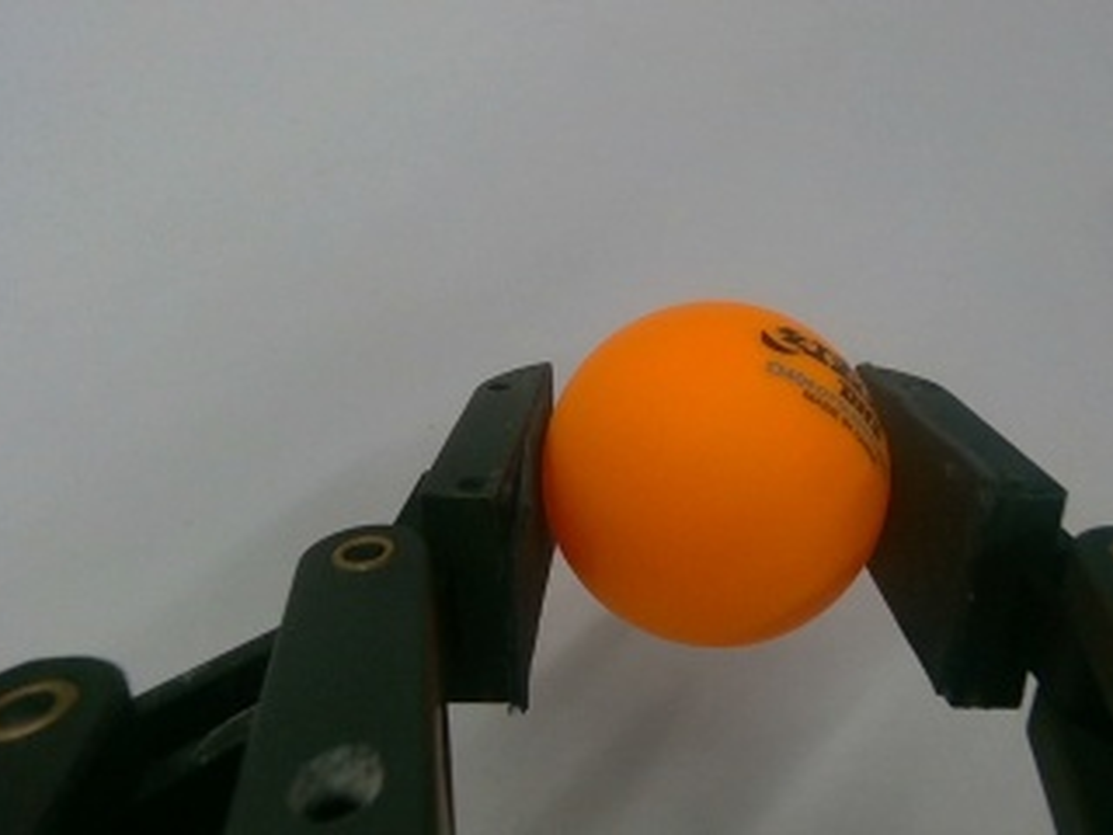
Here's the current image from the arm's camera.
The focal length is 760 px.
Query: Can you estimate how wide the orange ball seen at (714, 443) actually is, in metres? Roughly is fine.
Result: 0.04 metres
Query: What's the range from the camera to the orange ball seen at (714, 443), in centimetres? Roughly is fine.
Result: 8 centimetres
